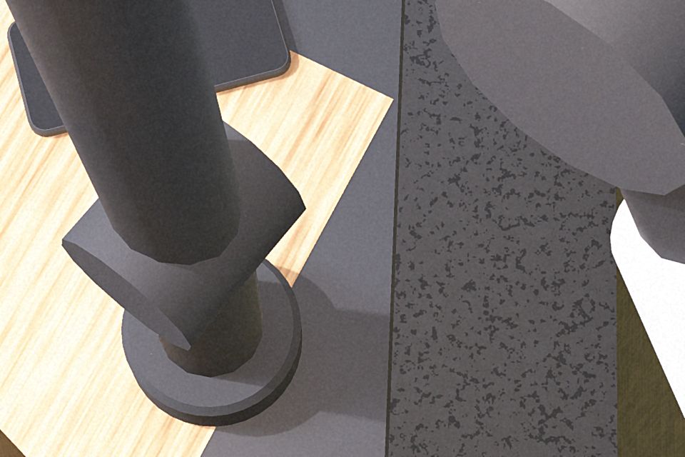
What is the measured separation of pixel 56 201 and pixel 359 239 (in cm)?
17.0

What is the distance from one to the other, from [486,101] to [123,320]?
86.3cm

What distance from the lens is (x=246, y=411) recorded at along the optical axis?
0.878 meters

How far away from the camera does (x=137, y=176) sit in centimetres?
59.6

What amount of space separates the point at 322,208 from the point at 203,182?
316mm

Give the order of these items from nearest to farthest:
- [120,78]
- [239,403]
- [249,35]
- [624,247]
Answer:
1. [624,247]
2. [120,78]
3. [239,403]
4. [249,35]

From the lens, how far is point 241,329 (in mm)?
814

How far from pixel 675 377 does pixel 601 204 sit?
1.219 m

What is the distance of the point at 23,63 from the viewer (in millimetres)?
955

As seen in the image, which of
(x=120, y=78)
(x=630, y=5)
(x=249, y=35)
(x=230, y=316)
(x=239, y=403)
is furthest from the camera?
(x=249, y=35)

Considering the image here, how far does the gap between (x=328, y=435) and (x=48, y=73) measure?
16.10 inches

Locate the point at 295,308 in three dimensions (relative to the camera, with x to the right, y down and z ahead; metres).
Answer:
(-0.025, 0.042, 0.885)

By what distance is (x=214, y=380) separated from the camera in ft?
2.858

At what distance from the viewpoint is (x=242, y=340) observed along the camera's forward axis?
32.79 inches

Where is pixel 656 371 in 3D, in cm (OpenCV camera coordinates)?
(25.9, 11.8, 139.4)

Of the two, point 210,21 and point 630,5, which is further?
point 210,21

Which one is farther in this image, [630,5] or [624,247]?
[624,247]

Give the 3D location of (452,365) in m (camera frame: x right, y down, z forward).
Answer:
(0.105, 0.130, 1.604)

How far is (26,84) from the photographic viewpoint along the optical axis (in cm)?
95.1

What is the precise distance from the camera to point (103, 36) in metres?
0.493

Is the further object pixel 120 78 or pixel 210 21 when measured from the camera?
pixel 210 21

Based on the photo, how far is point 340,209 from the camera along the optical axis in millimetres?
938

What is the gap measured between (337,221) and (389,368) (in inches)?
3.46
